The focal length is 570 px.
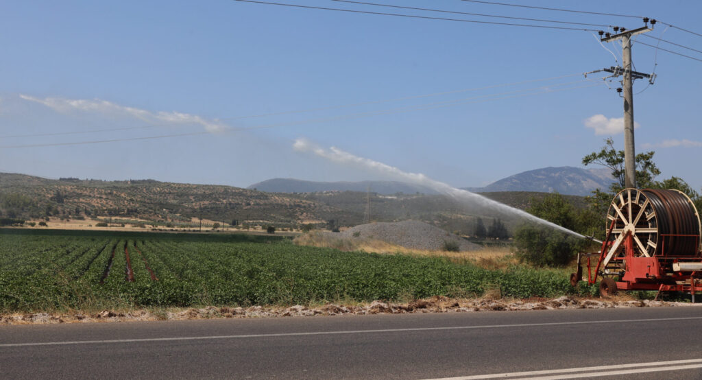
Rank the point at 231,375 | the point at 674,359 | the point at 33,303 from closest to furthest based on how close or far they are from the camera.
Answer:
1. the point at 231,375
2. the point at 674,359
3. the point at 33,303

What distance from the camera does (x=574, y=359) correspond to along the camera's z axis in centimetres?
864

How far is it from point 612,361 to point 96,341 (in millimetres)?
8211

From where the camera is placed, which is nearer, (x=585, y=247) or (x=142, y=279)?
(x=142, y=279)

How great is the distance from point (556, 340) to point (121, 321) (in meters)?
9.02

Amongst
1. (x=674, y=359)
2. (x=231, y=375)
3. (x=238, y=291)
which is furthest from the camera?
(x=238, y=291)

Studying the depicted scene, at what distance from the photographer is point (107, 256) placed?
4625 cm

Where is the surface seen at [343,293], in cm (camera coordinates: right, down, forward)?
(-23, 328, 1794)

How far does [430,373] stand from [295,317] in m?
6.32

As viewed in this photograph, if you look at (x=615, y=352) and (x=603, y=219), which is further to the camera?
(x=603, y=219)

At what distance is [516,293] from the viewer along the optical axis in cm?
1909

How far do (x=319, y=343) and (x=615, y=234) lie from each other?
13588mm

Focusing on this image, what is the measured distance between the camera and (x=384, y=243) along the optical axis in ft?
234

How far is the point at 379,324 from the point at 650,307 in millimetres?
9237

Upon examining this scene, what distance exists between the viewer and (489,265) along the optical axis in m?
38.6

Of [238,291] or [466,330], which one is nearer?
[466,330]

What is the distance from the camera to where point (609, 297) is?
60.5 ft

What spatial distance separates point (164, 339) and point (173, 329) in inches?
48.0

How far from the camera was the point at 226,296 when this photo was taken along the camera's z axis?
1705 centimetres

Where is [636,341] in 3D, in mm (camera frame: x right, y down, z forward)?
(5141, 2734, 10219)

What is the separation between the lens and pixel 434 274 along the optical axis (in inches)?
991

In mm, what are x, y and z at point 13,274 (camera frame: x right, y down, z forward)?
(-15590, 3878, 26203)

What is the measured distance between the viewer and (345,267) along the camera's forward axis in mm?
31500
